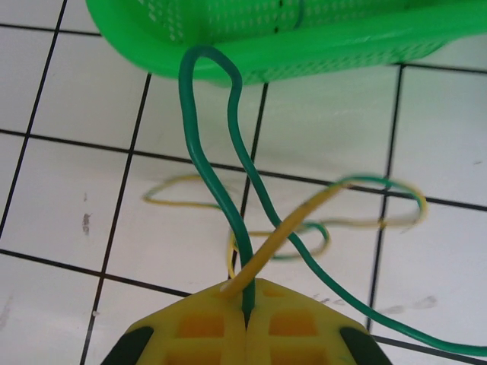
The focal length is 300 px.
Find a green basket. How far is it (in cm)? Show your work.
Location: (276, 39)
Endpoints: (109, 42), (446, 42)
Span in the image = 446 - 109 = 337 px
Physical span ≈ 16.5 cm
Distance from the camera = focal length · physical span / span in the image = 300 · 16.5 / 337 = 14.7 cm
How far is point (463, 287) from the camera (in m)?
0.200
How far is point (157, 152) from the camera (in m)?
0.243
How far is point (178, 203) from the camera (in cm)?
23.4
